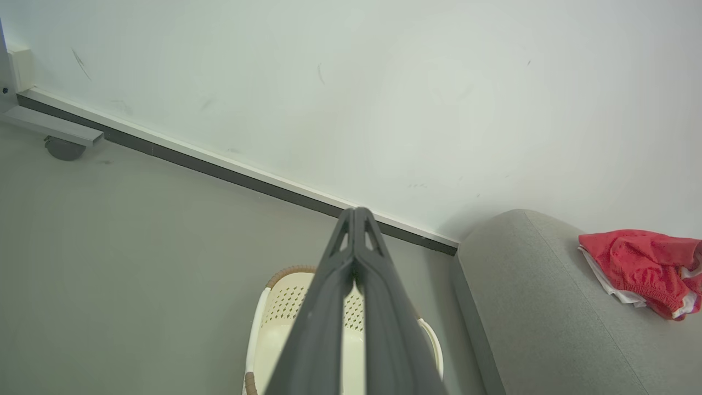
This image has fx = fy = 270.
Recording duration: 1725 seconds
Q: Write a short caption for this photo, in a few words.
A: Gripper above a basket beside a sofa
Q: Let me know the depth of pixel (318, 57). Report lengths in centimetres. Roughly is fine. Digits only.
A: 53
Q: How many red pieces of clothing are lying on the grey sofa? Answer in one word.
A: One
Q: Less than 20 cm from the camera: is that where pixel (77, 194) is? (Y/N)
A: N
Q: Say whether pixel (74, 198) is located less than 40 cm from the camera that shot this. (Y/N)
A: N
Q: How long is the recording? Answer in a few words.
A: 1725 seconds
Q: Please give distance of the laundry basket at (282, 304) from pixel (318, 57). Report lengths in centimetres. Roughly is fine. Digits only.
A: 48
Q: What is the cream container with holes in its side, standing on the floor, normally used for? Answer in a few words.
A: Holding laundry or other items
